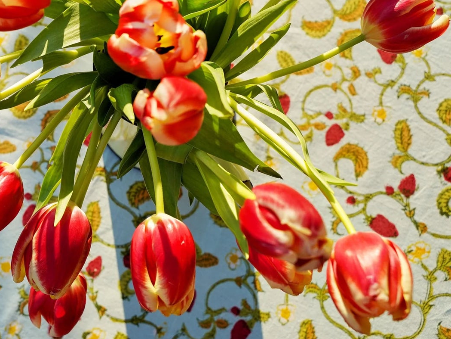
Width across the closed tulip bud @ 163,265, please. Roughly is fine.
Around 4 centimetres.
Teleop here, how wide is the red tulip @ 368,279 so I can set the jaws? Roughly is fine.
Around 5 centimetres.
The closed tulip bud @ 163,265 — how long is it? Roughly is fine.
Around 6 centimetres.
Between the closed tulip bud @ 163,265 and the red tulip @ 368,279, how far is it? Roughly is fine.
Around 12 centimetres.
